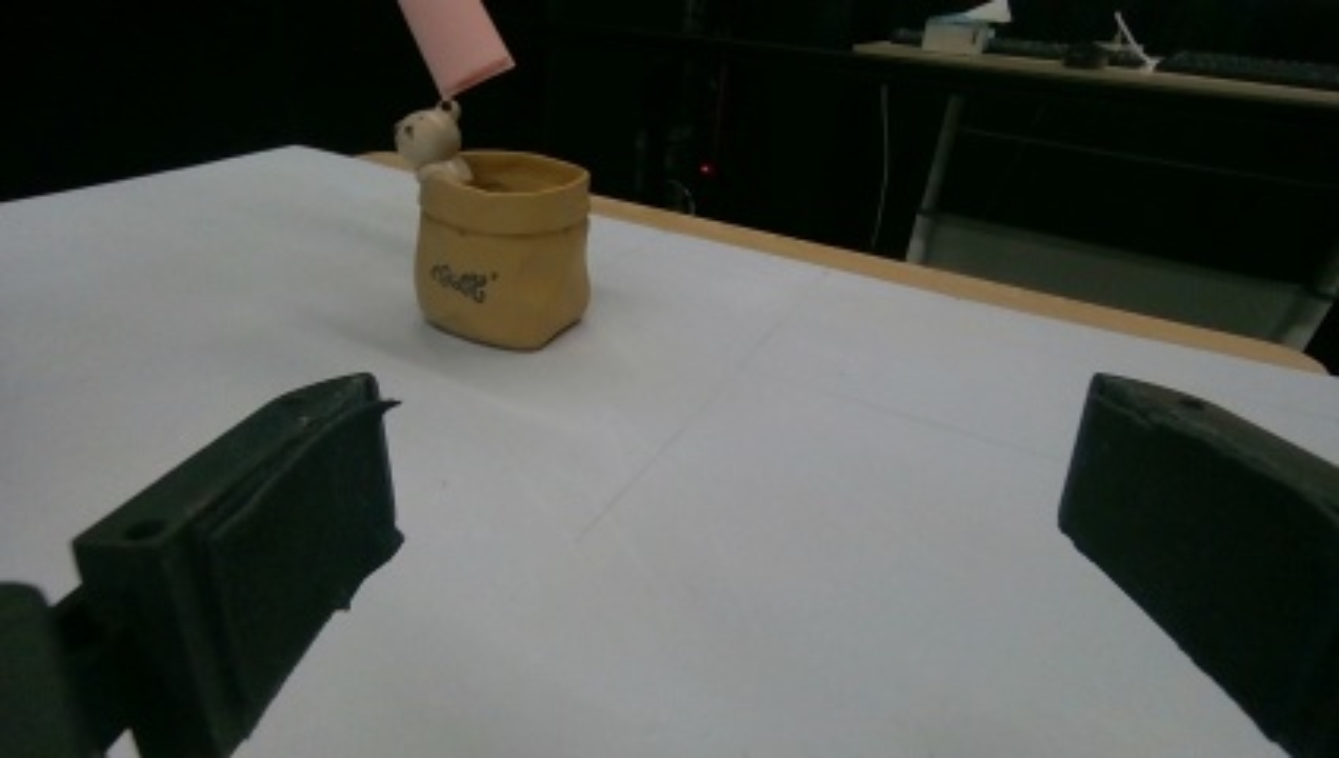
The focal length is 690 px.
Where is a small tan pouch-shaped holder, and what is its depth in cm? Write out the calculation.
Position in the image: (500, 260)
Endpoints: (418, 251), (582, 251)
Apparent size = 582 - 418 = 164 px
Actual size ~ 7.6 cm
Depth = focal length * actual size / apparent size = 690 * 7.6 / 164 = 32.0 cm
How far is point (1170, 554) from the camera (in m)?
0.074
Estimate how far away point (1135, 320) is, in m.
0.436
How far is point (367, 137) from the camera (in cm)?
136.3
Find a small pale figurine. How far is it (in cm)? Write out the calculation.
Position in the image: (431, 127)
Endpoints: (400, 152), (459, 141)
Apparent size = sqrt((459 - 400)**2 + (152 - 141)**2) = 60 px
Actual size ~ 2.5 cm
Depth = focal length * actual size / apparent size = 690 * 2.5 / 60 = 28.8 cm
